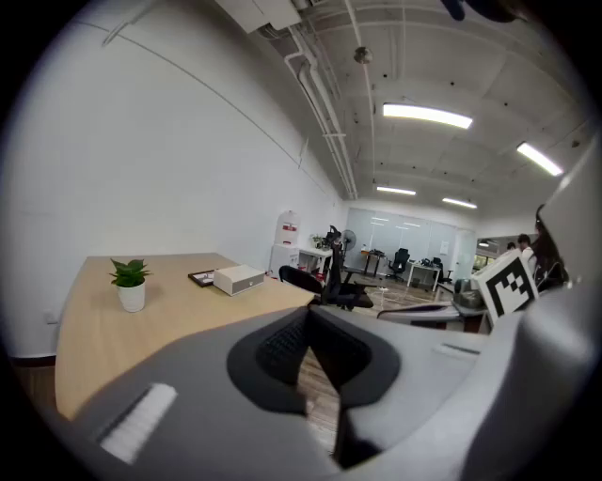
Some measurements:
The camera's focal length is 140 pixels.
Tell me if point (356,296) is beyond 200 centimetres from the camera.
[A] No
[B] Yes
[A] No
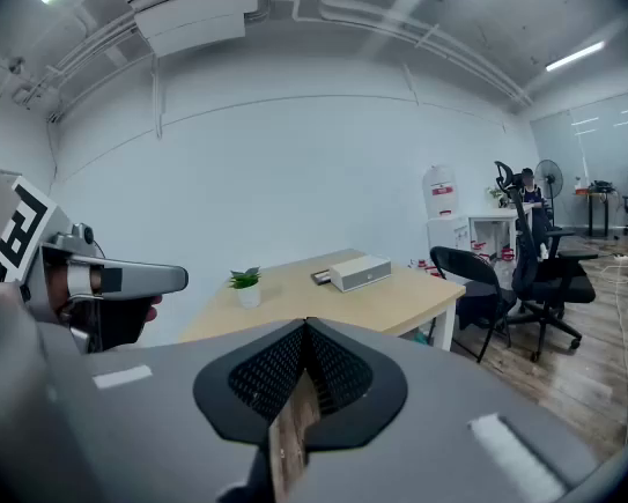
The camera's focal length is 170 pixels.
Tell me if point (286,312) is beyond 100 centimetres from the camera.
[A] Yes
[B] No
[B] No
